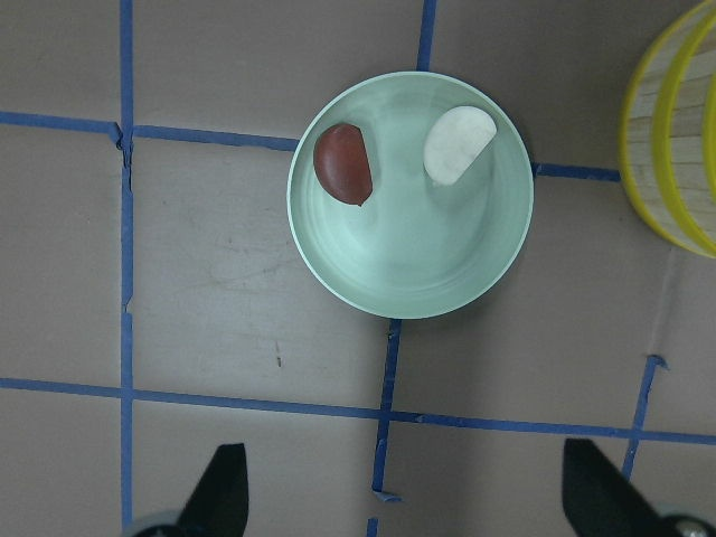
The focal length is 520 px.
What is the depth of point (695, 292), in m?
0.466
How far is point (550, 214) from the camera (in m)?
0.450
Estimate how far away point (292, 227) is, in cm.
42.2
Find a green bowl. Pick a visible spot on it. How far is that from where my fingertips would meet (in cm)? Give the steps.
Where the fingertips would meet: at (401, 456), depth: about 16.0 cm
Green bowl: at (414, 254), depth: about 45.2 cm
Forward = object depth - fingertip depth = 45.2 - 16.0 = 29.2 cm
Right of the fingertips: about 3.4 cm
Down from the fingertips: about -7.1 cm
Distance = sqrt(forward^2 + right^2 + down^2) = sqrt(29.2^2 + 3.4^2 + (-7.1)^2) = 30.2 cm
